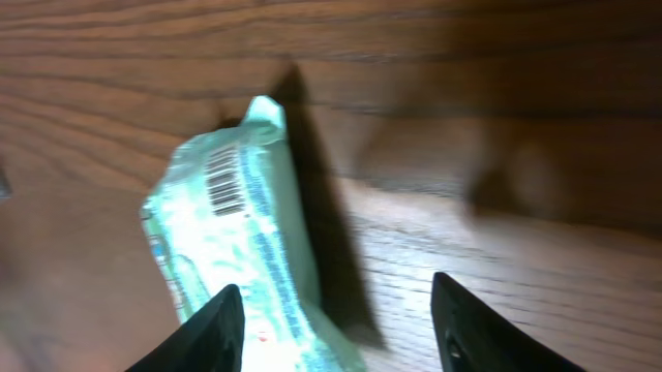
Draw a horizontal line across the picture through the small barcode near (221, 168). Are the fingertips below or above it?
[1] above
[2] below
2
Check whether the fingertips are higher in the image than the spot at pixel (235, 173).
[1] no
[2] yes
1
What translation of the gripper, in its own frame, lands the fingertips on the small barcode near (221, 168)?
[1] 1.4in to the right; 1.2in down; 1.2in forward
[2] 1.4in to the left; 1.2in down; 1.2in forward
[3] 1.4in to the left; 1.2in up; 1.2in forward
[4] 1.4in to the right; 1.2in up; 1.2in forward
3
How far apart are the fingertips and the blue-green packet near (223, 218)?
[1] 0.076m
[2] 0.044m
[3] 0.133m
2
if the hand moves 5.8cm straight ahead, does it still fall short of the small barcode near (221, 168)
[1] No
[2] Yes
1
